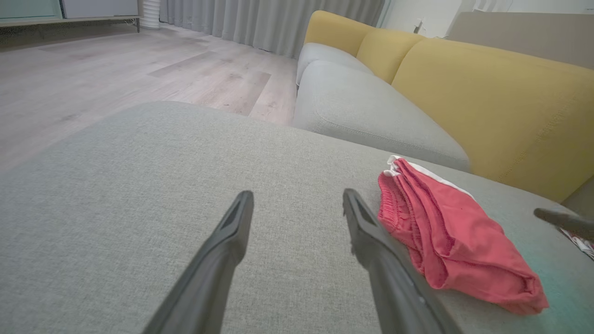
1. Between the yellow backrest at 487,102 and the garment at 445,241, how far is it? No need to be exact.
83cm.
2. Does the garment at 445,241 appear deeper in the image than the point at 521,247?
No.
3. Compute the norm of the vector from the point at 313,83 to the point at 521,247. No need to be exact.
89cm.
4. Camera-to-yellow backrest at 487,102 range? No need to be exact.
76cm.
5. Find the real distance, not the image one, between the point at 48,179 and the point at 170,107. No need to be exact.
23cm.
